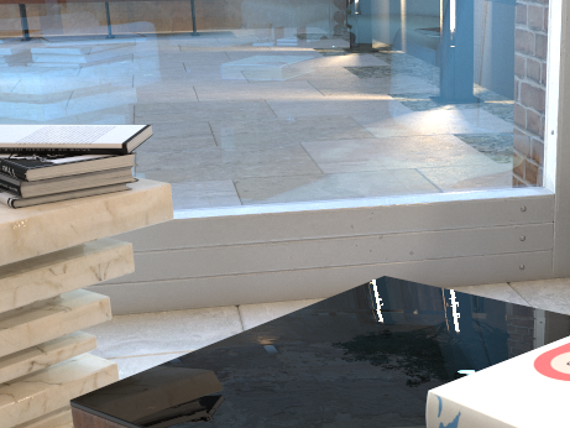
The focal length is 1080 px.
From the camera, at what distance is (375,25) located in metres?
2.63

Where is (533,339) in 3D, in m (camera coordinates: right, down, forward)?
(0.33, 0.16, 1.40)

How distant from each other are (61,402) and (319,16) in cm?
126

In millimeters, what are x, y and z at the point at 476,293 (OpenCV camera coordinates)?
(481, 199, 2682)

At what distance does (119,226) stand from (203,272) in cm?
103

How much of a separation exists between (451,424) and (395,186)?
1669 mm

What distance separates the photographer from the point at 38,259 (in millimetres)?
1648

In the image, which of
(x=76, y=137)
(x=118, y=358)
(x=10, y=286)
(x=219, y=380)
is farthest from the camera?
(x=118, y=358)

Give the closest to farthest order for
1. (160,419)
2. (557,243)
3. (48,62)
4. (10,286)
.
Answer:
1. (160,419)
2. (10,286)
3. (48,62)
4. (557,243)

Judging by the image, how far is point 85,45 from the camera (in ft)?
8.43

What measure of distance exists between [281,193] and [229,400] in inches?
57.6

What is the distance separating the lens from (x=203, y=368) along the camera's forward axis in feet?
4.48

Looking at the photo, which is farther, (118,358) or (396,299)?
(118,358)

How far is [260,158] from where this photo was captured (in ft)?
8.77

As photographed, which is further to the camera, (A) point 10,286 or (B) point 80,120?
(B) point 80,120

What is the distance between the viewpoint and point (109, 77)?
2592 mm

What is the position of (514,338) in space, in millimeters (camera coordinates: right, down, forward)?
(305, 164, 1407)

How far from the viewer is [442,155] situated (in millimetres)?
2725

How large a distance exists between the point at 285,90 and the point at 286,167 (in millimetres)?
183

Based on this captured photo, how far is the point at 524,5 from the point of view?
266cm

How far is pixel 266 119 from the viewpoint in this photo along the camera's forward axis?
2.65 metres

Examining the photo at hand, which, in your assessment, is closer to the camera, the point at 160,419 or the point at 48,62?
the point at 160,419

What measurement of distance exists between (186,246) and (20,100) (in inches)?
19.2
